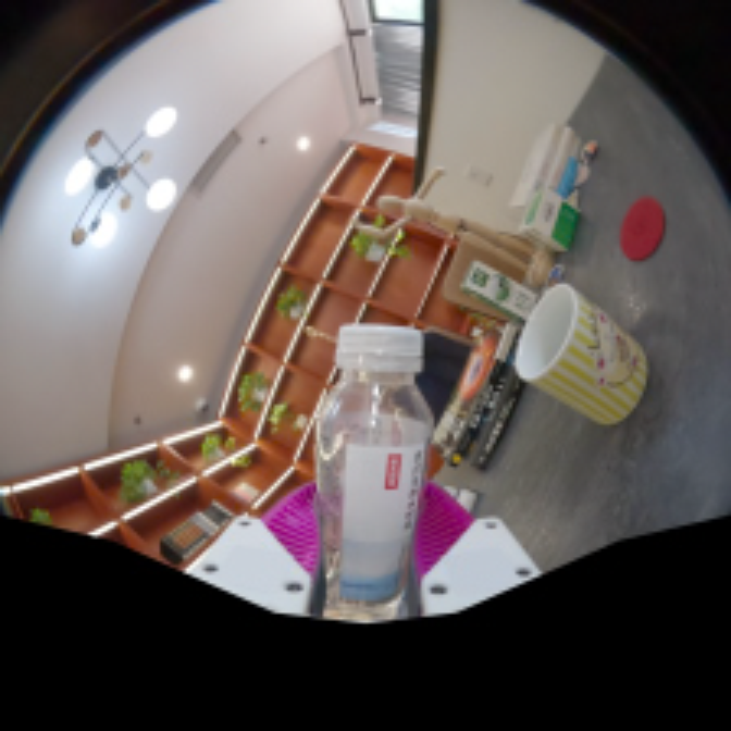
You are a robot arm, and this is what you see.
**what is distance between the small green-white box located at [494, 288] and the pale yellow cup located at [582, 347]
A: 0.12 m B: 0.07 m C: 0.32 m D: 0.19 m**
C: 0.32 m

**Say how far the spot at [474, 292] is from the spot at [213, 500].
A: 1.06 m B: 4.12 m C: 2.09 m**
C: 2.09 m

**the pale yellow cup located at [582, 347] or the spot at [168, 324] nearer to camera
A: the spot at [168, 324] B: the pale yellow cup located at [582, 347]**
B: the pale yellow cup located at [582, 347]

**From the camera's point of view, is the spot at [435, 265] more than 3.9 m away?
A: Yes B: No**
B: No

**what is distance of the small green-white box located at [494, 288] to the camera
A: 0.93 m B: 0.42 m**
B: 0.42 m

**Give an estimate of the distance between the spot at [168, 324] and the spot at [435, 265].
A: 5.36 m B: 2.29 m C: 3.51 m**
B: 2.29 m

